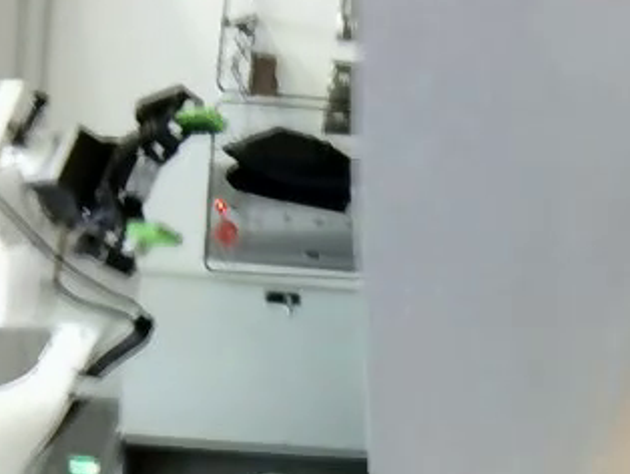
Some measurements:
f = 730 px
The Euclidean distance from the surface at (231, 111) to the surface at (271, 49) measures 0.45 m.
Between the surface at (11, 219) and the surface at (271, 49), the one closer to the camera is the surface at (11, 219).
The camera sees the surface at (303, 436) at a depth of 5.16 m.
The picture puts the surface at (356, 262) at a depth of 4.92 m.
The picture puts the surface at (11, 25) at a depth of 3.76 m.
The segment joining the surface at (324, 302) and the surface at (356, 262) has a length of 0.35 m.
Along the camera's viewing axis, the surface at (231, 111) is 4.41 m out.
